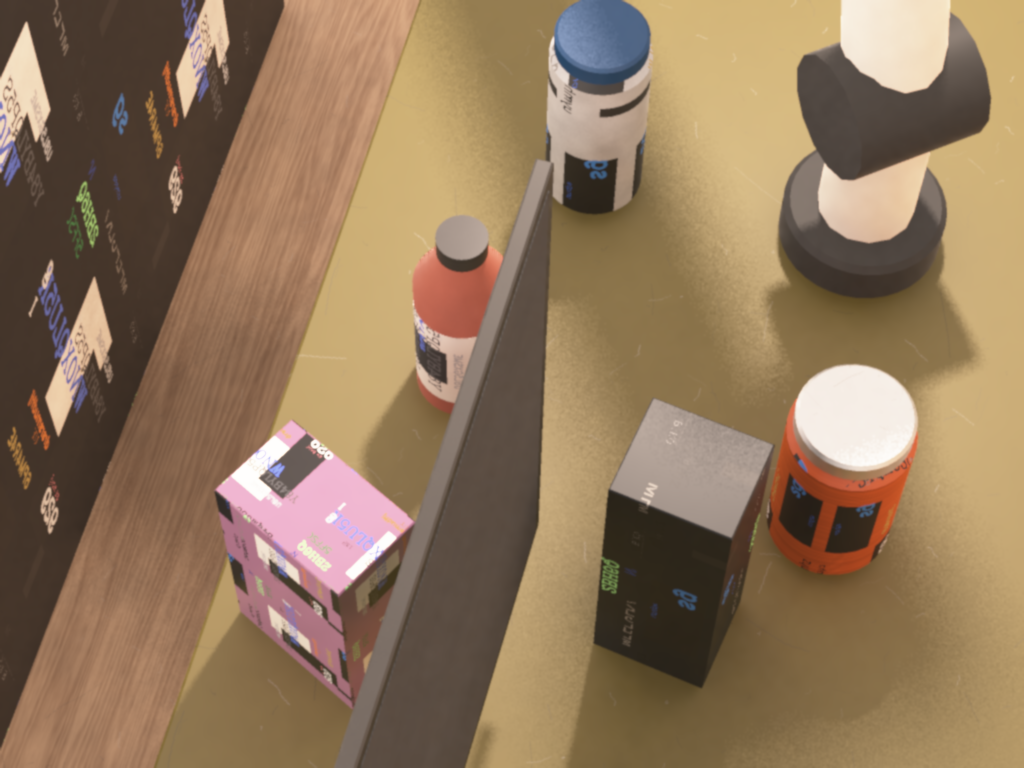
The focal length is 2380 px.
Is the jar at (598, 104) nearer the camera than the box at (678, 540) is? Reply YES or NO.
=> NO
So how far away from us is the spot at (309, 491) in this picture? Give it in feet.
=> roughly 4.1 feet
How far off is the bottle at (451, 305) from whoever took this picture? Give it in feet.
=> roughly 4.4 feet
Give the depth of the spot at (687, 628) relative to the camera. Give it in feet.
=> roughly 4.3 feet
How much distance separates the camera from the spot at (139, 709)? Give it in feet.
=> roughly 7.4 feet
